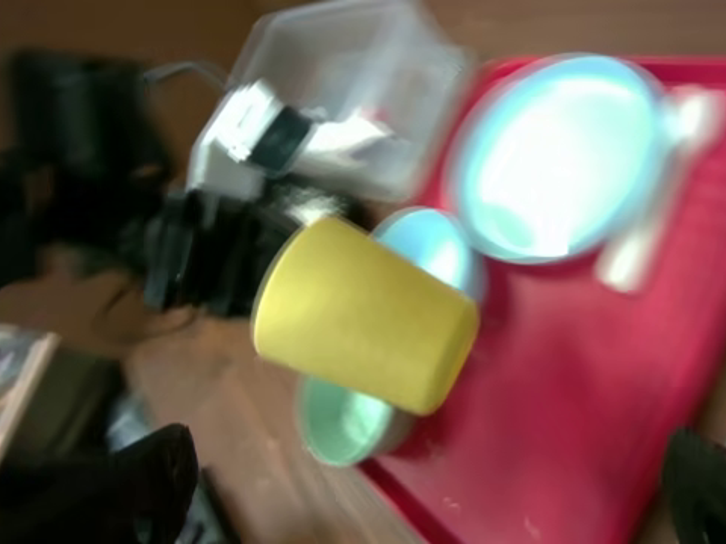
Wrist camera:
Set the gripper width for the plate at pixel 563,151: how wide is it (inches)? roughly 7.4 in
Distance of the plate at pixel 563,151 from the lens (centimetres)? roughly 41.0 cm
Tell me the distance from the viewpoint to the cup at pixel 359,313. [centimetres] roughly 20.9 cm
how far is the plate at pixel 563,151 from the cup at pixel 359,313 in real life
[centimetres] roughly 27.3 cm
